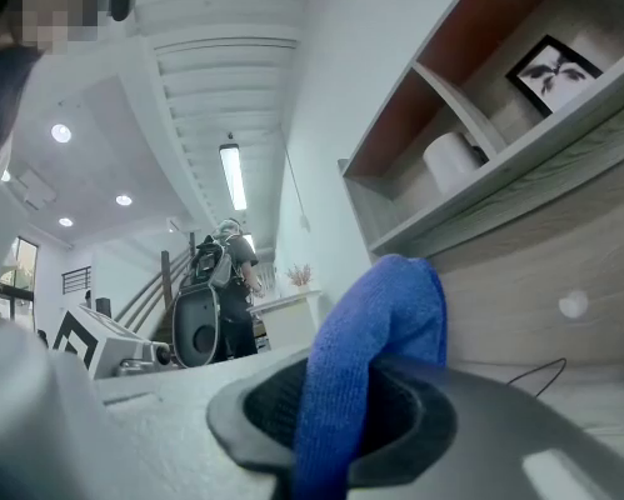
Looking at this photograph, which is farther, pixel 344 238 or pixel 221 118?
pixel 221 118

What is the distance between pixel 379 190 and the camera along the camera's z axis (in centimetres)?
49.4

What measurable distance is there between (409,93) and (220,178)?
2.832 meters

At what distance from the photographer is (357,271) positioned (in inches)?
34.17

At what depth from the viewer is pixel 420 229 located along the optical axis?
34.1 centimetres

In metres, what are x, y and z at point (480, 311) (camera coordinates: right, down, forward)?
(0.344, 0.130, 0.286)

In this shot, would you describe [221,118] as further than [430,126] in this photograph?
Yes

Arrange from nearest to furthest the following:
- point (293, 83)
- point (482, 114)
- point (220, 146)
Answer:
point (482, 114)
point (293, 83)
point (220, 146)

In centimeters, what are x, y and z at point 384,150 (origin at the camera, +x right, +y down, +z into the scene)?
(17.0, -24.3, 40.2)

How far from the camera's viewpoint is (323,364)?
0.070 meters

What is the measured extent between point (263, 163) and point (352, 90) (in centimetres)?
213.4

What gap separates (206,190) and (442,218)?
3137mm

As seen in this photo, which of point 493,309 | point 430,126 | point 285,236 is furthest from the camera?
point 285,236

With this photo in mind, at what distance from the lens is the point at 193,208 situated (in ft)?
9.060

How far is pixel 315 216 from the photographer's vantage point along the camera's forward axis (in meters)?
1.299

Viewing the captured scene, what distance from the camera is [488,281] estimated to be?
0.881ft

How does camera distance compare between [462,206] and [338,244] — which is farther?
[338,244]

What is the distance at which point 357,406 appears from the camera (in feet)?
0.215

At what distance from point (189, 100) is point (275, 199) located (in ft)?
5.870

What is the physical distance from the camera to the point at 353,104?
63.0 cm

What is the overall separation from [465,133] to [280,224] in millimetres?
2766

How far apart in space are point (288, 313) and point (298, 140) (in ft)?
4.224

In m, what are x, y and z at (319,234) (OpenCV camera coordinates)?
(0.050, -0.107, 1.285)
